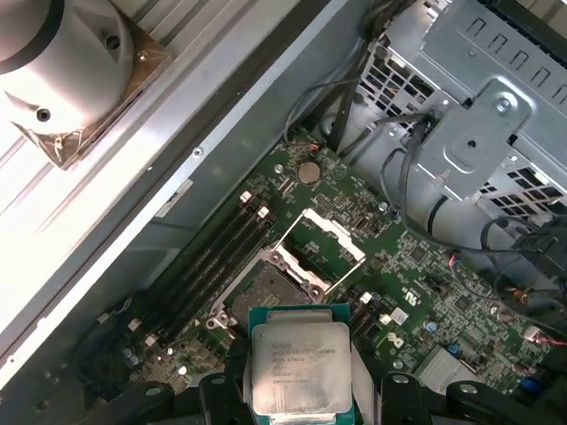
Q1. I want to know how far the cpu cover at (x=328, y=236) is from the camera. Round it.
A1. It's about 32 cm away.

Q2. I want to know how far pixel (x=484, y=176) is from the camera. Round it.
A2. It's about 25 cm away.

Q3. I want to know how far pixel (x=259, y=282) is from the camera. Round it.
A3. It's about 32 cm away.

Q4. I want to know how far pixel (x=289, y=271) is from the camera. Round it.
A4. It's about 32 cm away.

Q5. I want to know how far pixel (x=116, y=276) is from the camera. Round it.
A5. It's about 24 cm away.

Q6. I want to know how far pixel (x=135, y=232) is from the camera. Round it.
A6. It's about 18 cm away.

